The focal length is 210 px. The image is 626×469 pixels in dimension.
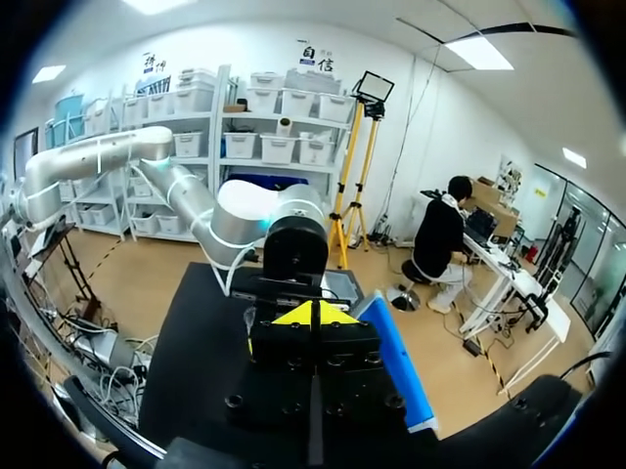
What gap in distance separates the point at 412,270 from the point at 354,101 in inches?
60.10

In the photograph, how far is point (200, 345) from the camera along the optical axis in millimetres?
442

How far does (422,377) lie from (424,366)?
3.98 inches

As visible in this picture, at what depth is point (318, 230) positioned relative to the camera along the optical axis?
0.668 feet

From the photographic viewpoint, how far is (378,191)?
2529mm

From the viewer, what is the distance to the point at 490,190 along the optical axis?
8.024ft

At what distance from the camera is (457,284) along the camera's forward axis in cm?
147.3

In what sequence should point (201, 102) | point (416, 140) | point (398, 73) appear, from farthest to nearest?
1. point (416, 140)
2. point (398, 73)
3. point (201, 102)

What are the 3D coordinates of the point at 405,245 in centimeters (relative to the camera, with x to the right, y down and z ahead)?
(124.5, 24.8, 271.9)

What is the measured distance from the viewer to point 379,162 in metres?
2.347

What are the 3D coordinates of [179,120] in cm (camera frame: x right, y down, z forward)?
(-151.5, -118.5, 167.1)

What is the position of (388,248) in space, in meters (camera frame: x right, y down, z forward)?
(0.958, 0.274, 2.634)

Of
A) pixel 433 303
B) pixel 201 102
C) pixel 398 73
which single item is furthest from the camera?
pixel 398 73

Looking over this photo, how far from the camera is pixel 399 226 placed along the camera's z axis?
284.0 centimetres

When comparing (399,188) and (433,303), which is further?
(399,188)

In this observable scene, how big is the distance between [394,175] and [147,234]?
3072 millimetres

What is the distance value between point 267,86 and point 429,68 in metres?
2.116

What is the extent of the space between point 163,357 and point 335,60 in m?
2.641

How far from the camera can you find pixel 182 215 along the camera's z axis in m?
0.385

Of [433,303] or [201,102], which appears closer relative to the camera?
[201,102]

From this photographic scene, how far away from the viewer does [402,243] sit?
8.907 feet

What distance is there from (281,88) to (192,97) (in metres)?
0.791

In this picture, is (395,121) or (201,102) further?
(395,121)
